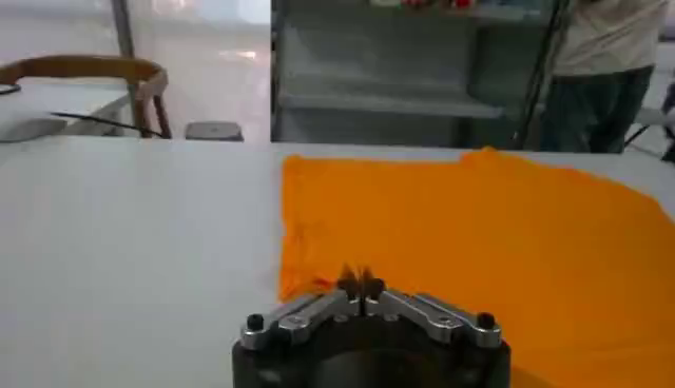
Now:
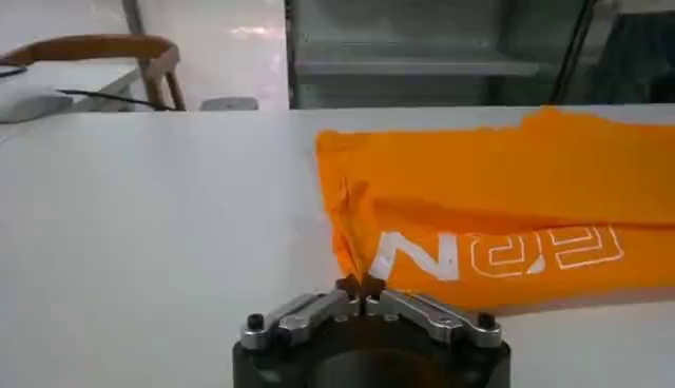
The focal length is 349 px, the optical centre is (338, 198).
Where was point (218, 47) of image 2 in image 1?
[207, 74]
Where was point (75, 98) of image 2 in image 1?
[68, 121]
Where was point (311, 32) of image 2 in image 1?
[296, 66]
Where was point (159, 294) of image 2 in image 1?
[142, 298]
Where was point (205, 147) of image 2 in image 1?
[188, 173]
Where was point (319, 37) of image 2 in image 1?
[303, 71]
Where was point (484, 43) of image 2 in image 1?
[457, 87]
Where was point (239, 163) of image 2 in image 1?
[218, 190]
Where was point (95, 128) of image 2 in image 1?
[87, 150]
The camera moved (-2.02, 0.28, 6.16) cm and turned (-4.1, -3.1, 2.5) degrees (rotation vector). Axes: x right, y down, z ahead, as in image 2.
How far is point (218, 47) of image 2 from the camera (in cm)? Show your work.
Same point in image 1: (207, 74)
Lens distortion: small
Without the rotation = (207, 74) rotated by (4.1, 3.1, -2.5) degrees = (219, 53)
Parallax in y = 53 - 47 = 6 px, too small to triangulate
Estimated depth ≈ 165.7 cm
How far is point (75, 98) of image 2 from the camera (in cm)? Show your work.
Same point in image 1: (68, 121)
Lens distortion: small
Without the rotation = (68, 121) rotated by (4.1, 3.1, -2.5) degrees = (89, 109)
Parallax in x = 89 - 75 = 14 px
Pixels from centre = 89 - 338 = -249 px
Depth = (focal length × move right - pixels from centre × move ahead) / parallax = (349 × (-2.02) - (-249) × 6.16) / 14 = (-704.98 - (-1533.84)) / 14 = 828.86 / 14 = 59.2 cm
